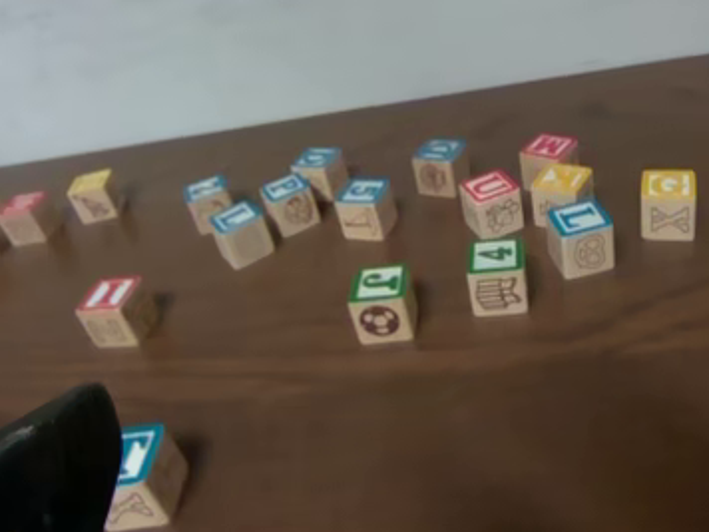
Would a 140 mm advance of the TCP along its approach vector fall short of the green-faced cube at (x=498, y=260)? Yep.
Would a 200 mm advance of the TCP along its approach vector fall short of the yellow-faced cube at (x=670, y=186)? Yep.
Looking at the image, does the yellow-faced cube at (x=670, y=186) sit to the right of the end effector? Yep.
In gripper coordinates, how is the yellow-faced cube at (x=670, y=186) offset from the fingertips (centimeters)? 13.9 to the right, 8.0 down, 27.9 forward
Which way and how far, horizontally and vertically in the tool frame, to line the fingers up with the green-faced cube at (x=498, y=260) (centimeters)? 3.4 to the right, 10.2 down
